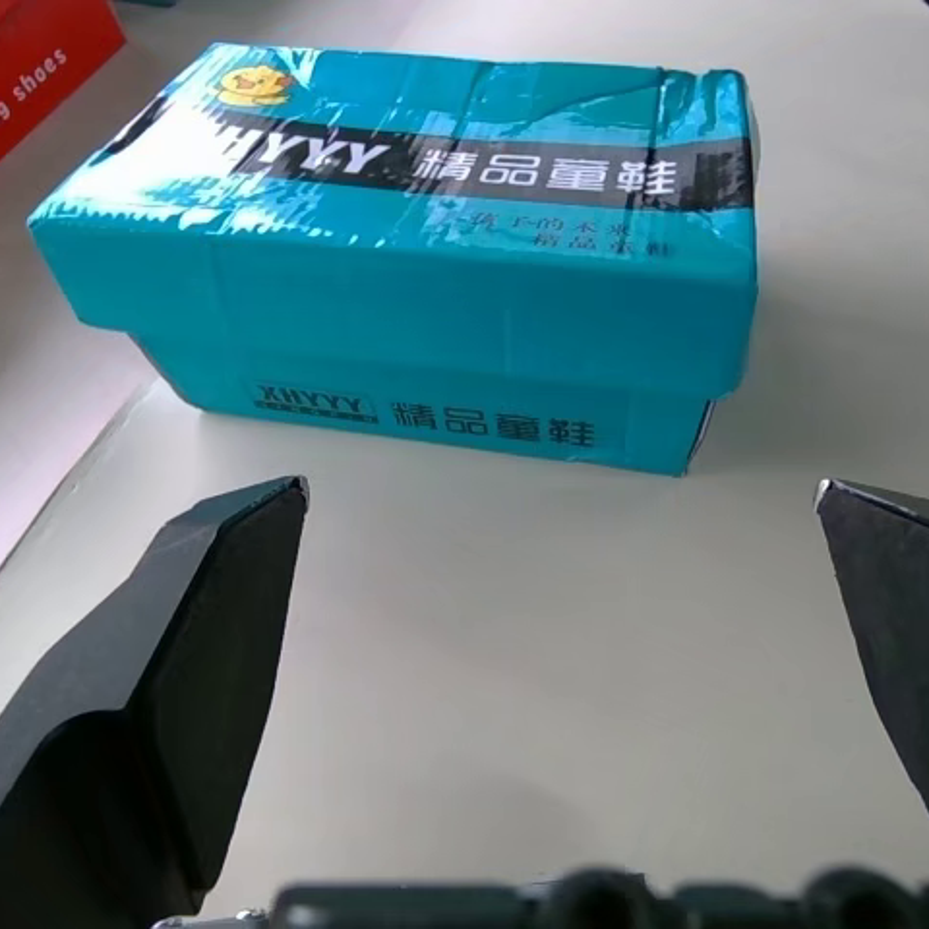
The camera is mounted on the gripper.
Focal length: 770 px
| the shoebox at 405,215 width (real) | 13.1 cm. |
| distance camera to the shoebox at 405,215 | 20.8 cm. |
